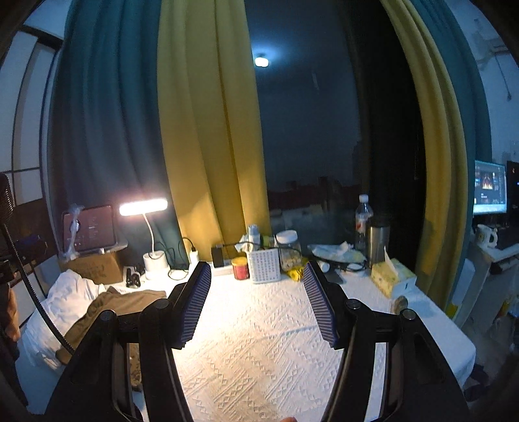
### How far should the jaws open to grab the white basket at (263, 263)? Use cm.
9.4 centimeters

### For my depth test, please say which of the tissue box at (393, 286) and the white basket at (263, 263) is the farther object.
the white basket

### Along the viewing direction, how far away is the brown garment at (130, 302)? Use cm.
46.9 centimeters

